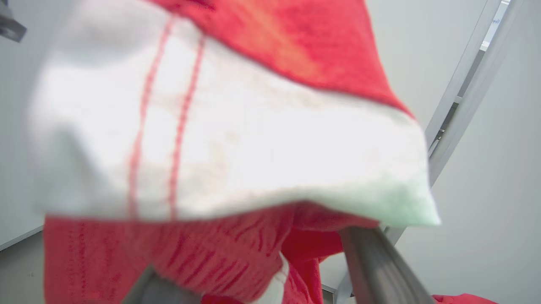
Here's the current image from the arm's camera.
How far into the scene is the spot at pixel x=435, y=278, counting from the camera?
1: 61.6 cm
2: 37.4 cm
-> 1
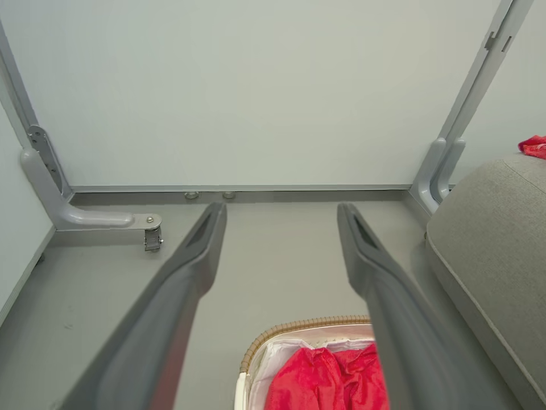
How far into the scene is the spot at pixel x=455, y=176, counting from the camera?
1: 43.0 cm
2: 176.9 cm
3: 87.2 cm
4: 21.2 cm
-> 3
